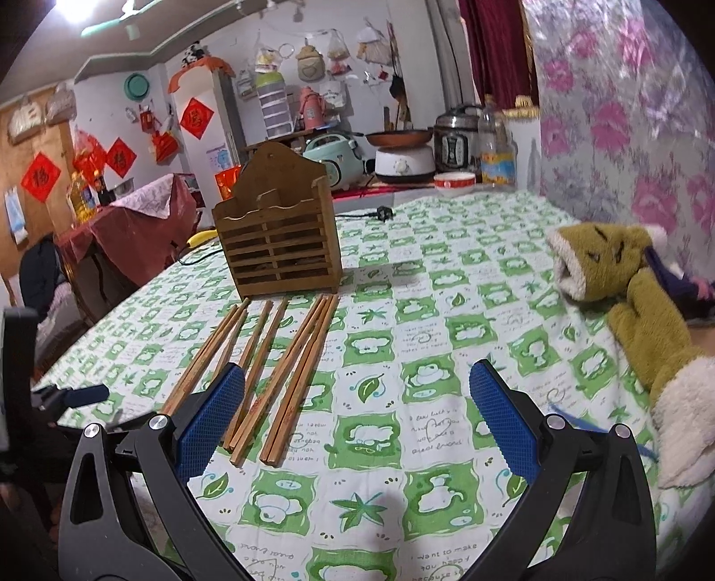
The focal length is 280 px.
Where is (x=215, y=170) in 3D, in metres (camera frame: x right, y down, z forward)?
(-1.374, -1.112, 2.221)

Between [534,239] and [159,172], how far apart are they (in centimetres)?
332.0

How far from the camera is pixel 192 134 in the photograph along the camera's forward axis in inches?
78.52

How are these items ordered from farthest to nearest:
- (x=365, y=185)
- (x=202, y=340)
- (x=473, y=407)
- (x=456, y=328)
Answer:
(x=365, y=185) > (x=202, y=340) > (x=456, y=328) > (x=473, y=407)

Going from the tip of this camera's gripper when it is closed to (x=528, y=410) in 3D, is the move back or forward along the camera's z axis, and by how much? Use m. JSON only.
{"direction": "back", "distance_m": 0.060}

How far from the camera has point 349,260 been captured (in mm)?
409

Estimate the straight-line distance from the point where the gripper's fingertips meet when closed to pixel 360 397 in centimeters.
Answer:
7.7

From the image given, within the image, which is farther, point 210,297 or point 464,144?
point 464,144

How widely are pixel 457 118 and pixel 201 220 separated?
8.888 ft

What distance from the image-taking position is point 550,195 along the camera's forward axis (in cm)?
58.1

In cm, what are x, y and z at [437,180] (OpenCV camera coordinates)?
(21.7, -28.6, 69.0)

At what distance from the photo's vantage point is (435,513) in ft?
0.34

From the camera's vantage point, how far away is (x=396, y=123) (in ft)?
6.86

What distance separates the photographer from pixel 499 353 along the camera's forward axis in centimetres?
20.2

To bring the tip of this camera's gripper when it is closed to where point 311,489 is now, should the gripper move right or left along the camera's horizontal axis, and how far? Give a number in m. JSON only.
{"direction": "left", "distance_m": 0.029}

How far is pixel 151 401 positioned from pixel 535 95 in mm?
934

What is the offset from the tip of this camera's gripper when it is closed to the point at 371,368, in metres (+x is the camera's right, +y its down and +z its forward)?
(0.010, 0.030, 0.086)

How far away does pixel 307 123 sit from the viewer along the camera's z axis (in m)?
1.90

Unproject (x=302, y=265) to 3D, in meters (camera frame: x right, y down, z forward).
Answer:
(-0.067, -0.025, 0.328)

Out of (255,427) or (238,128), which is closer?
(255,427)

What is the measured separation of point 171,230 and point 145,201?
343 millimetres

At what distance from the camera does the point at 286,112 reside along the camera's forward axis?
1870mm

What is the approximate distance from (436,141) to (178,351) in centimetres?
97.9

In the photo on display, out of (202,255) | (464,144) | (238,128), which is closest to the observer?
(202,255)

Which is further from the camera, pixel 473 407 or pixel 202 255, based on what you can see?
pixel 202 255

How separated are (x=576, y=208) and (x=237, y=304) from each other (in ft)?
2.37

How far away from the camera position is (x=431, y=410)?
169mm
